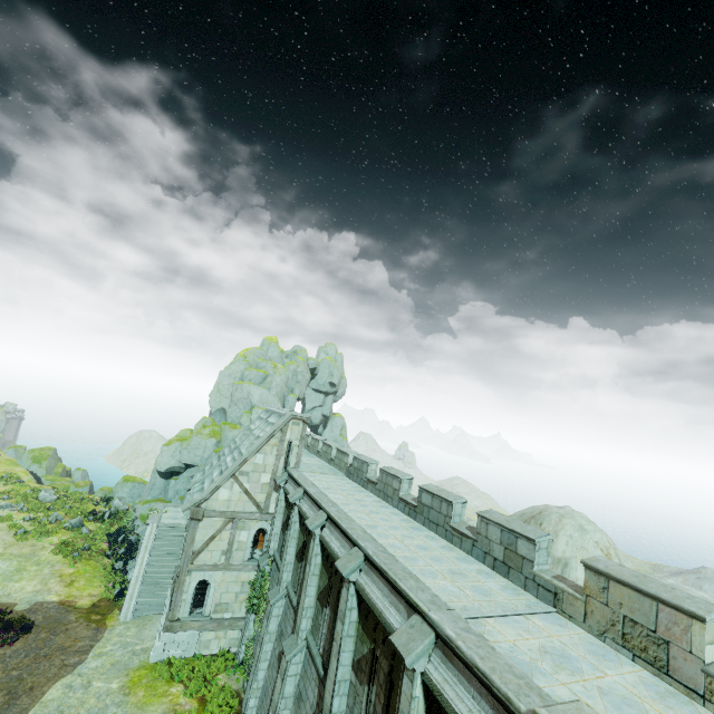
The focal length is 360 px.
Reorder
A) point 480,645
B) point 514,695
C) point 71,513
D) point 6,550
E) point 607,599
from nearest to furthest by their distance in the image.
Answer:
point 514,695, point 480,645, point 607,599, point 6,550, point 71,513

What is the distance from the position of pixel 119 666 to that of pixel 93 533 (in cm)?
1547

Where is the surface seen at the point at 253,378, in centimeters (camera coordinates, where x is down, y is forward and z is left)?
(230, 3778, 1092)

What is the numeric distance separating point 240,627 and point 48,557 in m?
16.1

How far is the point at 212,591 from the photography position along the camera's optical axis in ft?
64.2

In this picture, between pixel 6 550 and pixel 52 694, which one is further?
pixel 6 550

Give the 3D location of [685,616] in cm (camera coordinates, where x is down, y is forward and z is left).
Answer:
(483, 665, -612)

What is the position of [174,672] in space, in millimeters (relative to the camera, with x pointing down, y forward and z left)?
(15284, 17312, 8846)

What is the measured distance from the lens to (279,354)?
4631 centimetres

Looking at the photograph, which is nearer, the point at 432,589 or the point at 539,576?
the point at 432,589

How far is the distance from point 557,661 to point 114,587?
2805cm

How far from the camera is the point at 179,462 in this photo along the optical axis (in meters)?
33.6

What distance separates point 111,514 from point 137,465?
169 feet

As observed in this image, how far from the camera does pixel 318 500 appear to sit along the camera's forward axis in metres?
15.1

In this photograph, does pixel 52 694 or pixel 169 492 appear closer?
pixel 52 694

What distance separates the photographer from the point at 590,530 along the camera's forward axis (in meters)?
37.3

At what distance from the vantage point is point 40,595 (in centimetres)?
2203

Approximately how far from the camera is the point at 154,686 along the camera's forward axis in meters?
16.7

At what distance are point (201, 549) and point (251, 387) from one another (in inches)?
741

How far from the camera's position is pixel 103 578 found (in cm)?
2452

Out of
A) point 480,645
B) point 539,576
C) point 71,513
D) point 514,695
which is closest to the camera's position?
point 514,695

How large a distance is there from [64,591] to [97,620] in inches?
165

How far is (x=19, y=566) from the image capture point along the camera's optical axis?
77.8 ft
